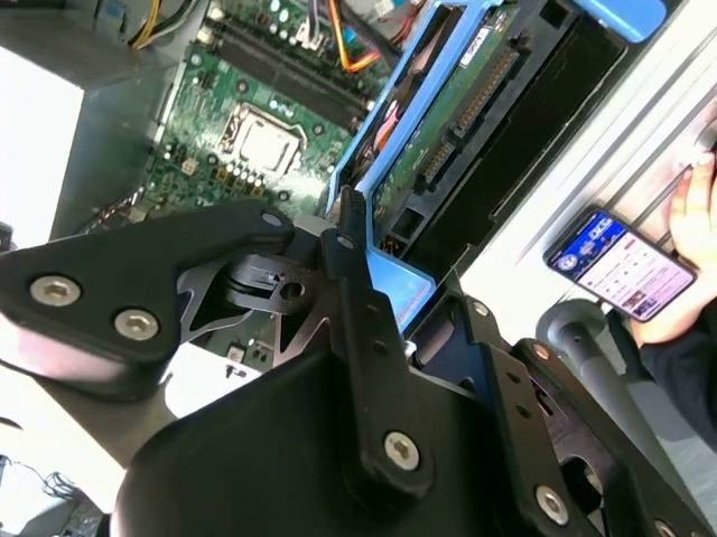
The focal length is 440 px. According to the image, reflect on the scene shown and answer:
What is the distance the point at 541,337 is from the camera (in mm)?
531

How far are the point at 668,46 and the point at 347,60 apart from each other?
277 mm

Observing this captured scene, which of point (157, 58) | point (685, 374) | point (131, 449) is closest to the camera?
point (131, 449)

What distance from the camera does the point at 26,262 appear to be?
0.219 feet

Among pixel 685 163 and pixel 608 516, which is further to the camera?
pixel 685 163

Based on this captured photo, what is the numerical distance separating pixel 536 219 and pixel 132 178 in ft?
1.323

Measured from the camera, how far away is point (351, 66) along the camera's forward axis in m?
0.351

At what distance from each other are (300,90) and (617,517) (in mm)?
373

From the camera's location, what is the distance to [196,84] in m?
0.385

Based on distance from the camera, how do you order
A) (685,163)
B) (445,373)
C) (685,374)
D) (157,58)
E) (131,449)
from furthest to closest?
(685,374)
(685,163)
(157,58)
(445,373)
(131,449)

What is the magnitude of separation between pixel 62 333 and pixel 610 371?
51.1cm

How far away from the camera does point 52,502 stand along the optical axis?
6.308 ft

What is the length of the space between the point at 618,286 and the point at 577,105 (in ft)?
1.442

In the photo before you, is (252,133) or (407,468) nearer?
(407,468)

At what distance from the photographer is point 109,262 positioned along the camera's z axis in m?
0.074

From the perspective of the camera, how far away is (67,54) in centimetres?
28.6

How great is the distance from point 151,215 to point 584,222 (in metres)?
0.431

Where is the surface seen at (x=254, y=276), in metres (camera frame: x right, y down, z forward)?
(-0.024, 0.003, 0.104)

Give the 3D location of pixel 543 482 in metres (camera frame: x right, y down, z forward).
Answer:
(0.030, 0.035, 0.072)

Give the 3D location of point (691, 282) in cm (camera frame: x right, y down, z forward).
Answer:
(36.5, 1.8, 47.8)

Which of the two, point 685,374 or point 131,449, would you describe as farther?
point 685,374

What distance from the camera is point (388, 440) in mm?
65

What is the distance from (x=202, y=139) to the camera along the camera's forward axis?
41.0 centimetres
